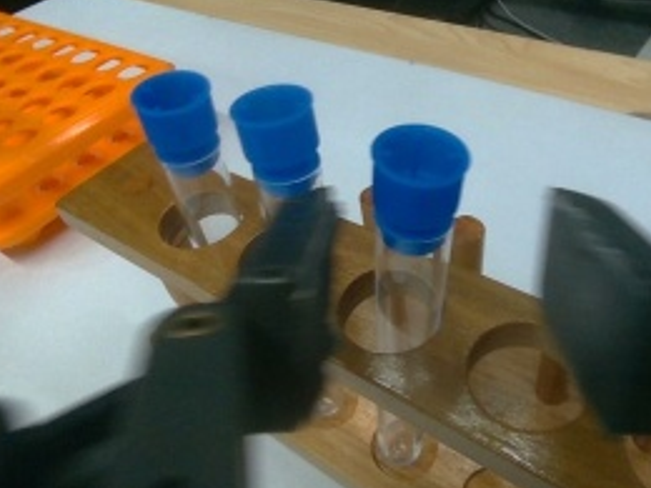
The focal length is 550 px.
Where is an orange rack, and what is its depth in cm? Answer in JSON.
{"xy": [33, 83], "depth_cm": 29.5}
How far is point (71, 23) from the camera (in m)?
0.474
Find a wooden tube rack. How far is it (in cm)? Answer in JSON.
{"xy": [519, 449], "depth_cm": 9.2}
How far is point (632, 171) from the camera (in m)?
0.263
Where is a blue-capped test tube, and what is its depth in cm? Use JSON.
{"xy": [174, 93], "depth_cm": 11.7}
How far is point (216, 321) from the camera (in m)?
0.068
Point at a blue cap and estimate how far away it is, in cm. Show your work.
Position in the image: (419, 156)
Edge pixels: (420, 126), (420, 254)
Apparent span = 254 − 126 = 128 px
Physical span ≈ 2.2 cm
Depth = focal length × physical span / apparent span = 550 × 2.2 / 128 = 9.5 cm
